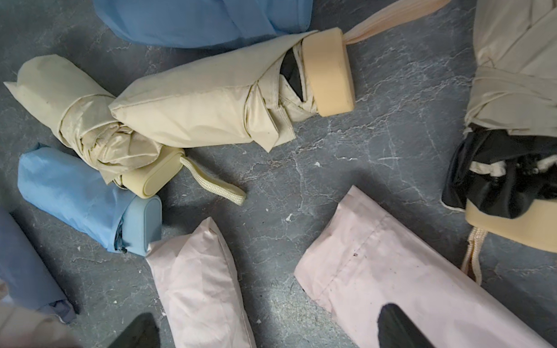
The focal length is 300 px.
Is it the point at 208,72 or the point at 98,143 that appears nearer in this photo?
the point at 208,72

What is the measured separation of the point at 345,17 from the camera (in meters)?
0.219

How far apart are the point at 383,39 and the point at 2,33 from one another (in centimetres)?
47.1

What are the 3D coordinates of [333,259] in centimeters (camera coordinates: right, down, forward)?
(3.8, 5.5, 21.6)

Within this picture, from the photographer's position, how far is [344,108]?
0.205m

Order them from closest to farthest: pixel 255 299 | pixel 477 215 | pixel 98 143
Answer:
pixel 477 215
pixel 98 143
pixel 255 299

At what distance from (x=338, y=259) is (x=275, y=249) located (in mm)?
65

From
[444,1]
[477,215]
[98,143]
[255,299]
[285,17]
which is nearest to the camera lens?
[444,1]

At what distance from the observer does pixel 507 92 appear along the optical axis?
15.0 centimetres

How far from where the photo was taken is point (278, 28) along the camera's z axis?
0.678 ft

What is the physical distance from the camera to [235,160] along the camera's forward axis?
0.267m

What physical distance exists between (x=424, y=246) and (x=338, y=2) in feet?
0.549

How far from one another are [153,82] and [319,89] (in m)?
0.128

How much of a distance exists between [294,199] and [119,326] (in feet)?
0.870

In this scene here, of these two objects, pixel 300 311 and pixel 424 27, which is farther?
pixel 300 311

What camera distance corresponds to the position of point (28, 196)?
30.7cm

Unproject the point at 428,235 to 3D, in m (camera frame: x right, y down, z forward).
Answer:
(0.104, 0.039, 0.219)

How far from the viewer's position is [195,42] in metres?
0.234

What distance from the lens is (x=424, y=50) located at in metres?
0.203

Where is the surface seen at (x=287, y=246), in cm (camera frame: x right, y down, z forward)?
(0.7, 5.6, 25.8)

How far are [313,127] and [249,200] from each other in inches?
3.21

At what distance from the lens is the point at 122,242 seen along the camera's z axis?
26.9cm

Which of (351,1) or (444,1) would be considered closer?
(444,1)
